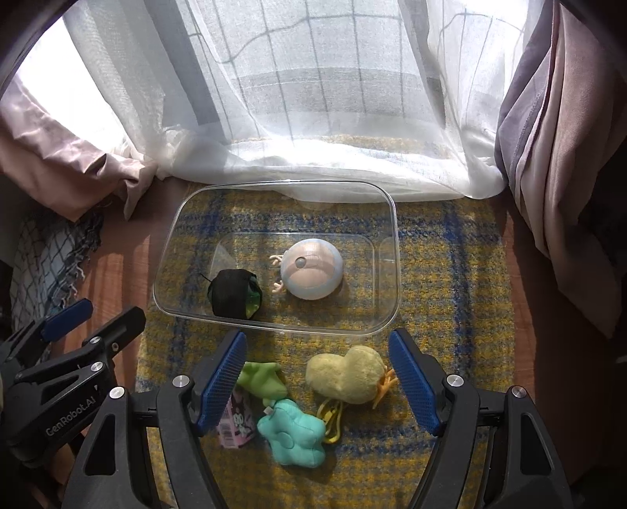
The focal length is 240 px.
I'd like the distance from the camera to the point at (357, 230). Report lengths in m. Answer: That's 0.247 metres.
I'd like the distance from the camera to the point at (206, 408). Report lengths in m. Answer: That's 0.062 metres.
I'd like the distance from the camera to the point at (207, 445). Report lengths in m. Answer: That's 0.182 metres.
I'd like the distance from the camera to the point at (198, 419). Report lengths in m. Answer: That's 0.058 metres.
